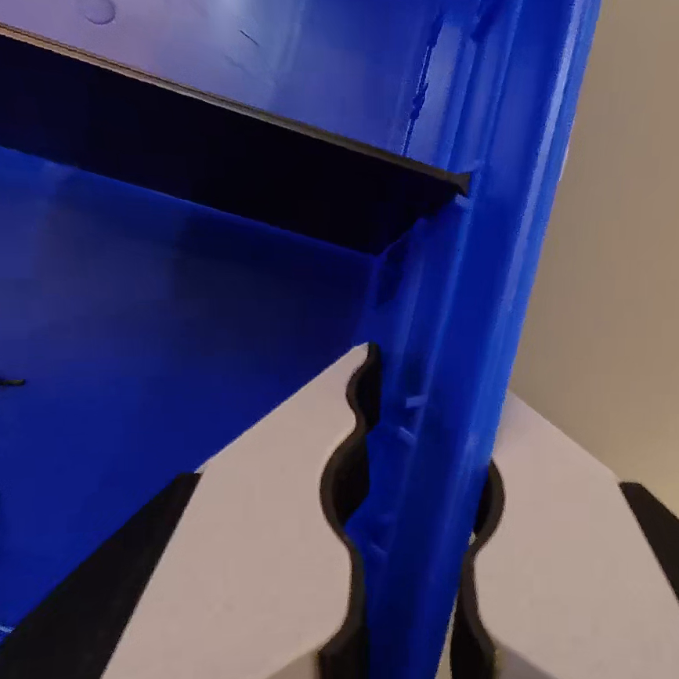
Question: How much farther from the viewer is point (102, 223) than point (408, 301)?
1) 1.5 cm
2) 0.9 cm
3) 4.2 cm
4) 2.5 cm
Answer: 3)

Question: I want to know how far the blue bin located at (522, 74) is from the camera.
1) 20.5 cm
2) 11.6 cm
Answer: 2)

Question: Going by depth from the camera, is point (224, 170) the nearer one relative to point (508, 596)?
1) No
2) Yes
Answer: 1)

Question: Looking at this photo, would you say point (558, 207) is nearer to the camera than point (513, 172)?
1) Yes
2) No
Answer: 2)

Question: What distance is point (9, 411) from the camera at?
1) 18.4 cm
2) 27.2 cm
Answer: 1)

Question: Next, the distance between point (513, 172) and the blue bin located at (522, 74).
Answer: 2.1 cm

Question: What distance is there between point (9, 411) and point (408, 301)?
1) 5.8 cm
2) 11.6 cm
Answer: 2)

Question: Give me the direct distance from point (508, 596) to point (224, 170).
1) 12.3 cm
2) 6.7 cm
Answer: 1)

